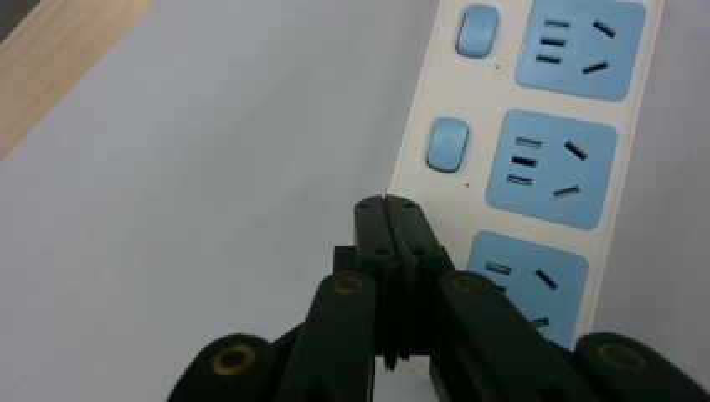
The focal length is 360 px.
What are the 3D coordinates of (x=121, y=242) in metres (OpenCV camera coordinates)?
(-0.118, 0.021, 0.183)

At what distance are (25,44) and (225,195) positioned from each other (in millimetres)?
207

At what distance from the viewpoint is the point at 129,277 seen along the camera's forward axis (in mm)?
179

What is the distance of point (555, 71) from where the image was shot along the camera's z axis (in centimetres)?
12.1

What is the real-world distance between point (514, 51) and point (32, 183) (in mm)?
250

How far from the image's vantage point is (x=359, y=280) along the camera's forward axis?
73mm

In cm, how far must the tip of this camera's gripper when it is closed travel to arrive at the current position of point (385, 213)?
1.6

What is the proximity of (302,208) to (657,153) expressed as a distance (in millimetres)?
146

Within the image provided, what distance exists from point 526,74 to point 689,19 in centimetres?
8.6

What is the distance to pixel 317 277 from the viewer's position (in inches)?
6.28

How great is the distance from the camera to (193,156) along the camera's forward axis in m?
0.181

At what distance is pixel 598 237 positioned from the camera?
111 millimetres

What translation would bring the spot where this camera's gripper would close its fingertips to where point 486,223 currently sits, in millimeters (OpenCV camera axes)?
(33, 0, 5)

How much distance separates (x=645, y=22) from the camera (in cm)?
11.7

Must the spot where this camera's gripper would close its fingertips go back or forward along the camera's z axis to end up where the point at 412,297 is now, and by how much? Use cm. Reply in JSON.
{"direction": "back", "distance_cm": 3.5}

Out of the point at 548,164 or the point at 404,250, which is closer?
the point at 404,250

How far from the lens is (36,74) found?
0.241m

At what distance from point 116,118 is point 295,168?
10.9cm

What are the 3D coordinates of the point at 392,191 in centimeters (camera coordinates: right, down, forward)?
(1.3, -0.3, 12.7)

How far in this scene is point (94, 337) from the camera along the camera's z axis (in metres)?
0.178

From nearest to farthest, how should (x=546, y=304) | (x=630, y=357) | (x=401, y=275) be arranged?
(x=630, y=357) < (x=401, y=275) < (x=546, y=304)

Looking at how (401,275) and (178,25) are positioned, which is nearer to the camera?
(401,275)

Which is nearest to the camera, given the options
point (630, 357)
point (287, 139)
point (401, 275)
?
point (630, 357)

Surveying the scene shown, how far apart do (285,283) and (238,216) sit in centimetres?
3.9

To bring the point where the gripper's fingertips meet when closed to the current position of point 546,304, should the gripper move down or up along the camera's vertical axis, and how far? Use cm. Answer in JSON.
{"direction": "down", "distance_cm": 2.4}

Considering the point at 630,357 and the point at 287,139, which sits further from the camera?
the point at 287,139

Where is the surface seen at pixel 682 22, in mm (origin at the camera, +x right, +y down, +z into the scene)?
(133, -73, 147)
